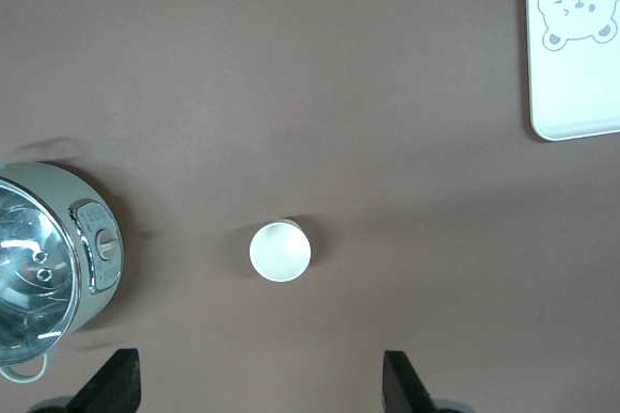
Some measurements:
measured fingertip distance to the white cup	36.8 centimetres.
